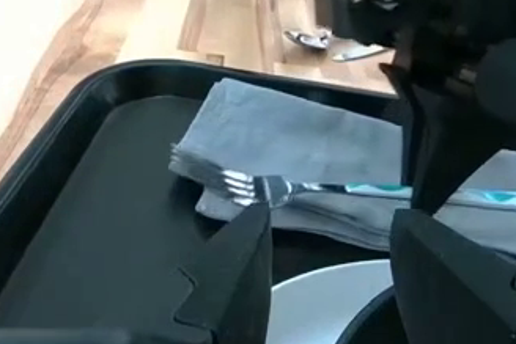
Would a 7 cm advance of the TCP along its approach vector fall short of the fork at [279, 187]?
Yep.
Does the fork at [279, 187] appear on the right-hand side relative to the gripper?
Nope.
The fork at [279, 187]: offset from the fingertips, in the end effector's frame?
Left: 1.5 cm; down: 7.8 cm; forward: 17.8 cm.
